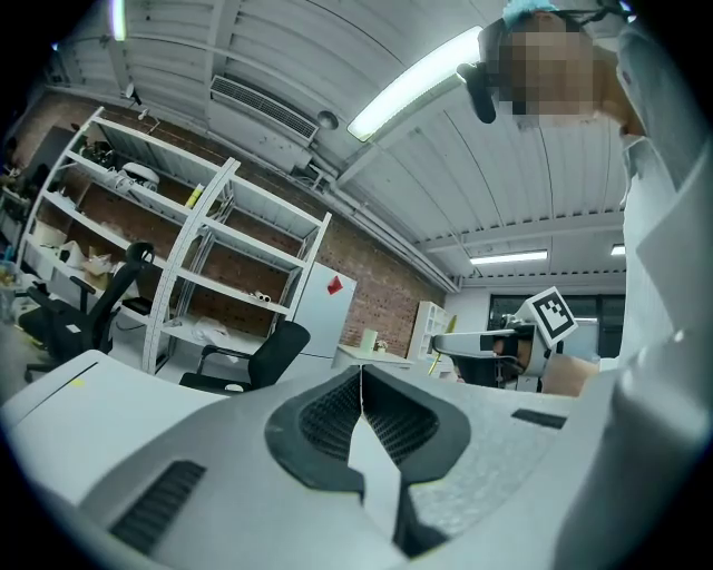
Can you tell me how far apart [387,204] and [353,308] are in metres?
1.709

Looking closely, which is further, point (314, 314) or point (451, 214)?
point (451, 214)

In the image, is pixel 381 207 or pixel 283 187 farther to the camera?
pixel 381 207

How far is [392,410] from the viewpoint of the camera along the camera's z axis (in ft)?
0.250

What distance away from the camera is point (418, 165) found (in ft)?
5.407

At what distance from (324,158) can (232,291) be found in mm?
1941

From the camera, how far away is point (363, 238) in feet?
8.833

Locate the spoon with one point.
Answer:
(433, 360)

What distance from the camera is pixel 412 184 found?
1.937 metres

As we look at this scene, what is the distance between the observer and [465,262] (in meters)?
3.287

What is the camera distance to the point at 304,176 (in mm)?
1980

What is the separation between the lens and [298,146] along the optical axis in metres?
1.445

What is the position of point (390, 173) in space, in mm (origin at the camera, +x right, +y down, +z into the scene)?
(405, -1379, 1882)

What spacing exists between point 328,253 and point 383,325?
5.172ft

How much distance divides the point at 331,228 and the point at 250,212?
110.0 centimetres

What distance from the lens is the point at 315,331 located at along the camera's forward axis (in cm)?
152.7

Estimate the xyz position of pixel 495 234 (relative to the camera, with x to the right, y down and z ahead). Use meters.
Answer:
(2.024, -0.716, 2.041)

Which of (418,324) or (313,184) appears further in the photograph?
(418,324)
